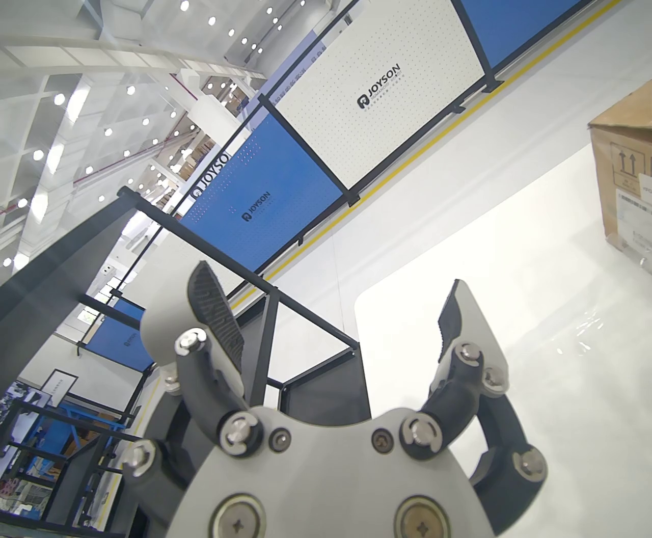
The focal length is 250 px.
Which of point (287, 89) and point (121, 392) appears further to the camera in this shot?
point (121, 392)

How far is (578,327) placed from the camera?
0.25 meters

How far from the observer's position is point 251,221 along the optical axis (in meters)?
2.47

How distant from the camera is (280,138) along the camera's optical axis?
205.7cm

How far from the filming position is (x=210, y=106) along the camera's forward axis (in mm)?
3959

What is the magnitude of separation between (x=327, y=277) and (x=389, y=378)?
5.148 ft

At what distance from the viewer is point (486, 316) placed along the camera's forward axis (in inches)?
13.04

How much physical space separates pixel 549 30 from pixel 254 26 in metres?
5.30

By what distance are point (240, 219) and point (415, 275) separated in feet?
7.61

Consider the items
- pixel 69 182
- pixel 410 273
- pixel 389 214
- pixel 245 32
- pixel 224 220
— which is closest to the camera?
pixel 410 273

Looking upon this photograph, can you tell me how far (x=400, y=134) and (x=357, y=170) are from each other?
1.550 ft

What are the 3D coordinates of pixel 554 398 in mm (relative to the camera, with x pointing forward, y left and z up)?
(233, -229, -134)

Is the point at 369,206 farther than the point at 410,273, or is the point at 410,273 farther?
the point at 369,206

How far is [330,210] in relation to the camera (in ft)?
8.24

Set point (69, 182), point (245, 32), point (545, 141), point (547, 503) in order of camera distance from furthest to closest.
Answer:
1. point (245, 32)
2. point (69, 182)
3. point (545, 141)
4. point (547, 503)

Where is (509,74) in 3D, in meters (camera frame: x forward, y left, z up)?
(1.904, -1.489, 1.652)

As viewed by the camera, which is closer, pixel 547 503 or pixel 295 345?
pixel 547 503

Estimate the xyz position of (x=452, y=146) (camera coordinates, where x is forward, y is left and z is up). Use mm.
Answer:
(1835, -915, 939)

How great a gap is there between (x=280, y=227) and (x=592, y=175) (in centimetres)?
244.0

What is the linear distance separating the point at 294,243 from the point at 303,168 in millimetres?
866

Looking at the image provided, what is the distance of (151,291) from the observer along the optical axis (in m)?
2.63

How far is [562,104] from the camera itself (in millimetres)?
1310

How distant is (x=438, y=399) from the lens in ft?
0.23
